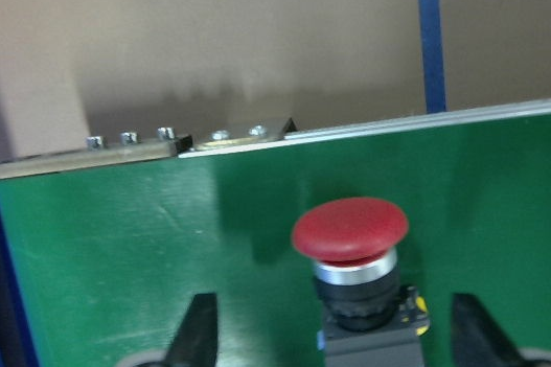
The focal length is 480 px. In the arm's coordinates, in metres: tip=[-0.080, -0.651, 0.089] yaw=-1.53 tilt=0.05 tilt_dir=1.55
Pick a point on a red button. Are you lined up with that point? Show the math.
Red button: pixel (354, 229)
Spot straight below the gripper: (340, 302)
Error right in the picture ≈ 0.005 m
Error up in the picture ≈ 0.025 m
Picture right, in the arm's axes = (cos(yaw), sin(yaw)) = (cos(-1.53), sin(-1.53)) = (0.041, -0.999)
Picture up, in the arm's axes = (-sin(yaw), cos(yaw)) = (0.999, 0.041)
Move = error right * picture right + error up * picture up = 0.005 * (0.041, -0.999) + 0.025 * (0.999, 0.041) = (0.025, -0.004) m
Target = tip + move = (-0.080, -0.651) + (0.025, -0.004) = (-0.055, -0.655) m
Length of the move = sqrt(0.025^2 + (-0.004)^2) = 0.025 m
Lined up (within 0.02 m)? 0.025 >= 0.02, so no
